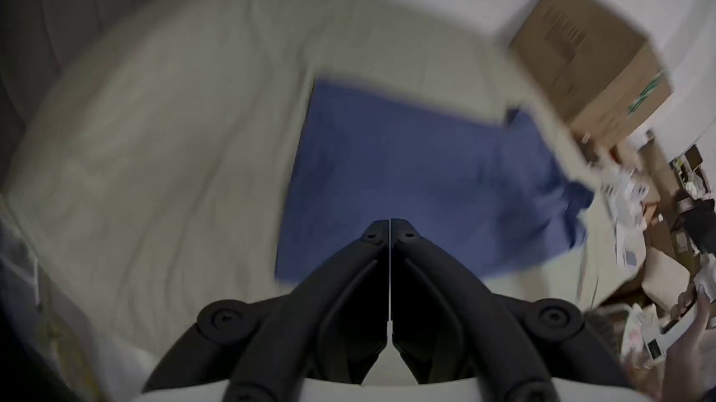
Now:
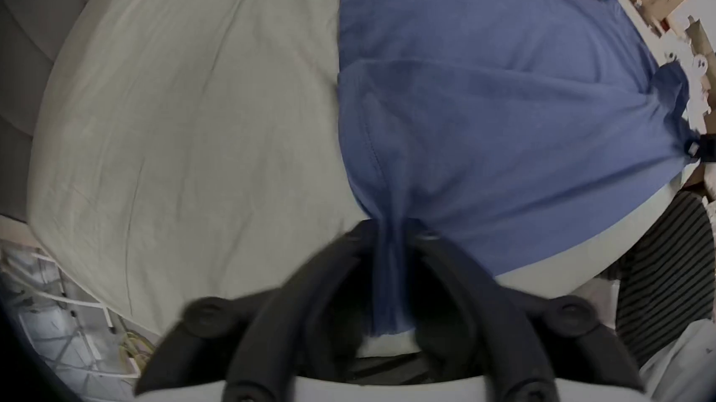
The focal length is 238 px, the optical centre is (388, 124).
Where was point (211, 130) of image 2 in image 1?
[197, 232]
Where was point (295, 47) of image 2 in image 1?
[257, 193]
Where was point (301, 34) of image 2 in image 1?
[263, 184]
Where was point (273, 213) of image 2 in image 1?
[230, 293]
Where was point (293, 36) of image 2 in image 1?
[258, 184]
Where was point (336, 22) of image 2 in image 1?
[287, 180]
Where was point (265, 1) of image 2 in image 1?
[244, 144]
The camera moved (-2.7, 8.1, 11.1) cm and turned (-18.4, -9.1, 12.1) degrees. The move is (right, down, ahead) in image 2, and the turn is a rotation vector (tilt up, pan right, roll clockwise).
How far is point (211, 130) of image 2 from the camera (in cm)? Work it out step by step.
Match in image 1: (197, 232)
Lens distortion: too large to triangulate
Depth by eye ≈ 13.9 cm
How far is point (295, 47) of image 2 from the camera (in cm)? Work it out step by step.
Match in image 1: (257, 193)
Lens distortion: too large to triangulate
Depth by eye ≈ 16.9 cm
